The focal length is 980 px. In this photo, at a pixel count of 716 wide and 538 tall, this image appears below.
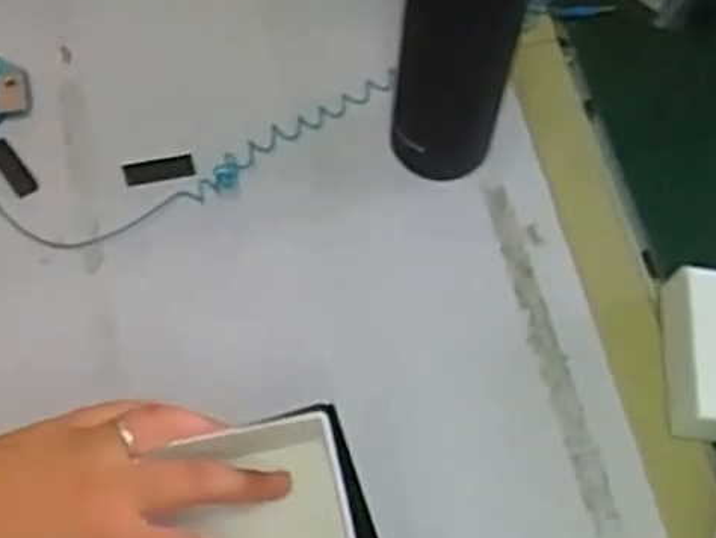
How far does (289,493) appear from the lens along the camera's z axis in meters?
0.447

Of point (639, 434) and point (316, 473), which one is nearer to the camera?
point (316, 473)

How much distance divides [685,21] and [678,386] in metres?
0.288

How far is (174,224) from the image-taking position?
59.8cm

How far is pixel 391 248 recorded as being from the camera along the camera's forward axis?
602mm

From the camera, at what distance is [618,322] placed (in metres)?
0.576

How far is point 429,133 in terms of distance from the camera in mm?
584

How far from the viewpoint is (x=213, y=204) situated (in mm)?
605

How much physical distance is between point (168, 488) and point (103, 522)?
0.109ft

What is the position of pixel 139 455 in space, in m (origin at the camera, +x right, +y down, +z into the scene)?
(-0.093, 0.080, 0.418)

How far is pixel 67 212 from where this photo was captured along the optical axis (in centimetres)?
59.7

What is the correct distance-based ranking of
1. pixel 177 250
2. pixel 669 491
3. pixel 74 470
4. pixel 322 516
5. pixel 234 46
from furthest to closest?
pixel 234 46, pixel 177 250, pixel 669 491, pixel 322 516, pixel 74 470

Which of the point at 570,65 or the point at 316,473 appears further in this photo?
the point at 570,65

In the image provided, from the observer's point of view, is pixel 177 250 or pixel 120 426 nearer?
pixel 120 426

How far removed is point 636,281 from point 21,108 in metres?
0.400

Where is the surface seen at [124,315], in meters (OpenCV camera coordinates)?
(-0.139, 0.027, 0.580)

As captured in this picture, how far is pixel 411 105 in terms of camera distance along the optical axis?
567mm

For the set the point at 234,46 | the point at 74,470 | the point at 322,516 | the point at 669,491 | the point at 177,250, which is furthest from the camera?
the point at 234,46

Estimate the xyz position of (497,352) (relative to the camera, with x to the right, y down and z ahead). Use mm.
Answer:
(79, 48, 568)

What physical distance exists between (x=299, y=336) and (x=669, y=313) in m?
0.210

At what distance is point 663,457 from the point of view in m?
0.545

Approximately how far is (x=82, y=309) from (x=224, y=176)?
0.116 meters

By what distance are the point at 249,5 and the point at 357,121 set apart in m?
0.128
